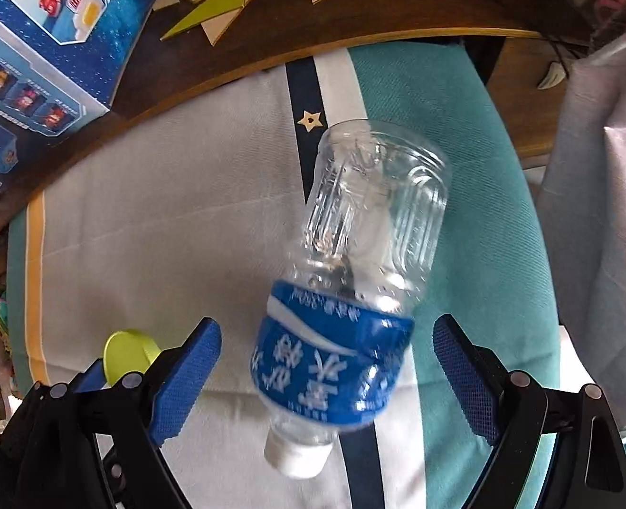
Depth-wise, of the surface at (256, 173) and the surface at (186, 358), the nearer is the surface at (186, 358).
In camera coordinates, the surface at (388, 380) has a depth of 10 centimeters.
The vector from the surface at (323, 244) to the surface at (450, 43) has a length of 21 centimeters.
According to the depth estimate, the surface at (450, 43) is 17 centimeters from the camera.
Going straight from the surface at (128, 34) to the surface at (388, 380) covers 37 centimeters.
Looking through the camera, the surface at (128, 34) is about 20 centimeters away.
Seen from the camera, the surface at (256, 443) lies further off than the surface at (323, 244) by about 5 centimeters.
